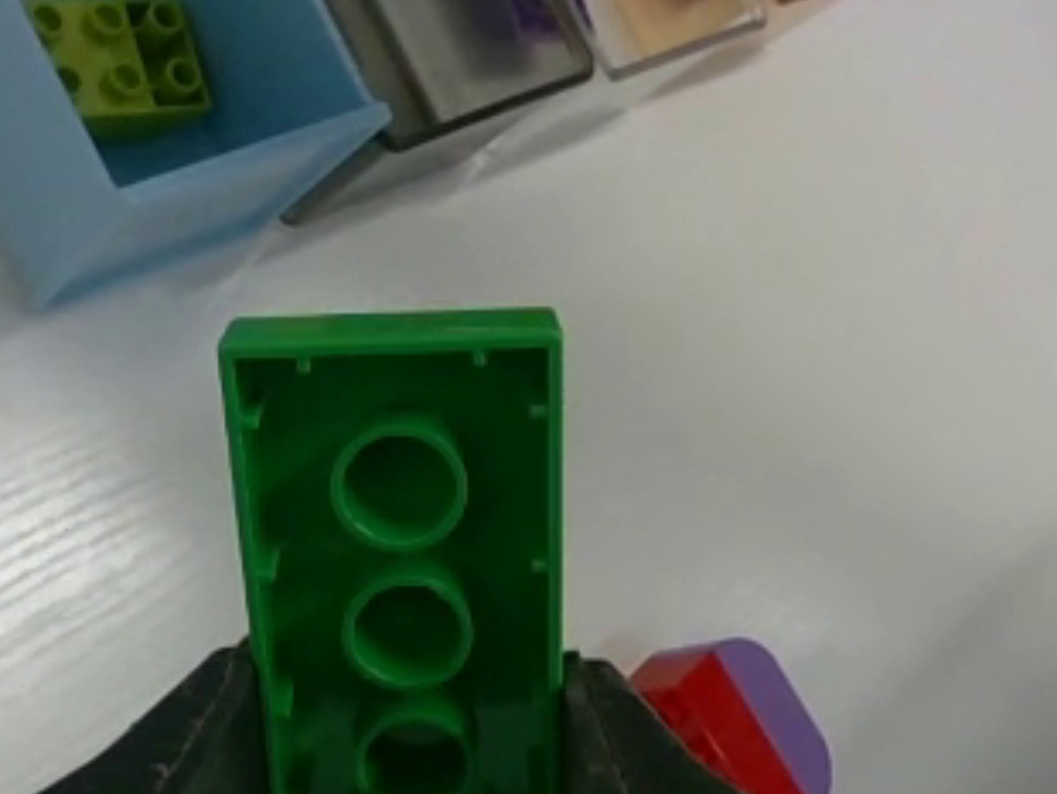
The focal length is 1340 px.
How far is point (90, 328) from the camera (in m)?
0.345
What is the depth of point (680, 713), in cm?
39.2
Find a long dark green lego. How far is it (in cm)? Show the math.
Location: (390, 434)
Edges: (250, 607), (556, 598)
Apparent size = sqrt((556 - 250)**2 + (607 - 598)**2) = 306 px
Real size ~ 3.1 cm
Distance = focal length * real size / apparent size = 1340 * 3.1 / 306 = 13.6 cm
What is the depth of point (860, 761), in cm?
46.2
